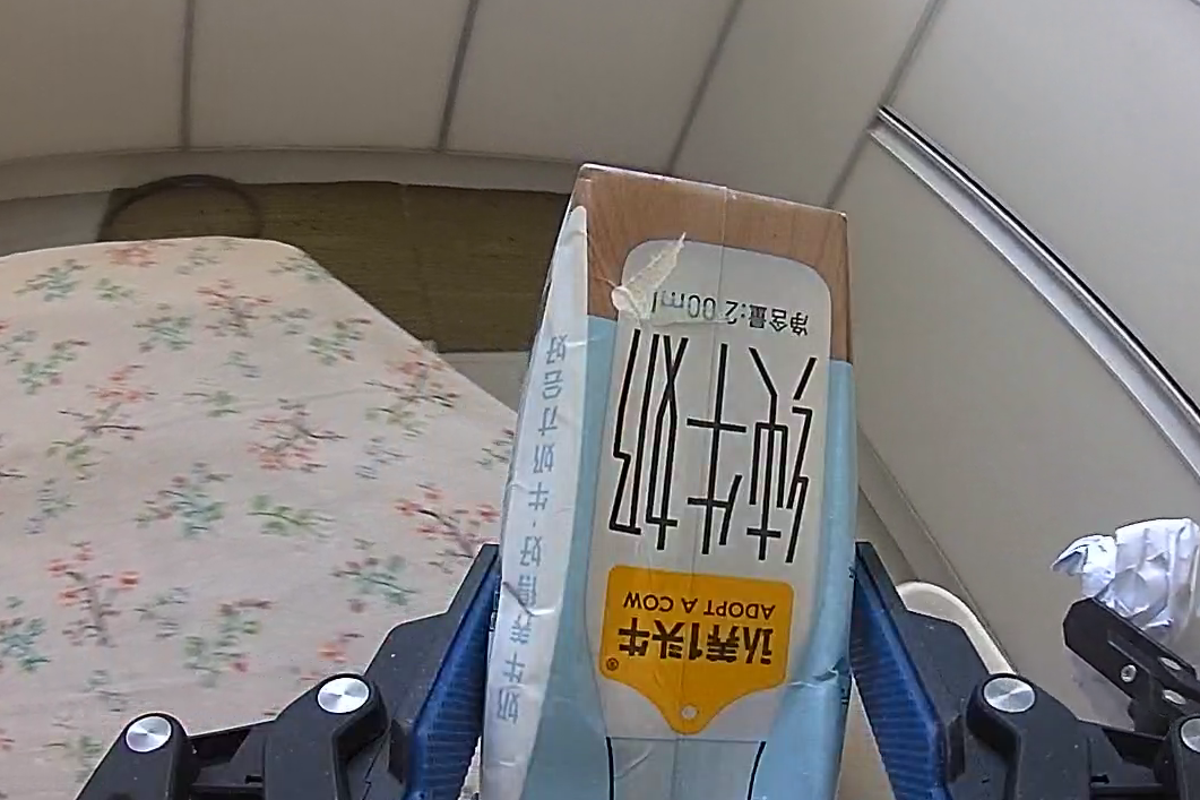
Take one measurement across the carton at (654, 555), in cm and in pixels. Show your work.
True span ≈ 5.0 cm
Endpoints: (501, 539), (849, 577)
Span in the image = sqrt((849 - 501)^2 + (577 - 539)^2) = 350 px
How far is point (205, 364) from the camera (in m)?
0.347
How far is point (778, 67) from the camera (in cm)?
90.7
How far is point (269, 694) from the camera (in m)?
0.246
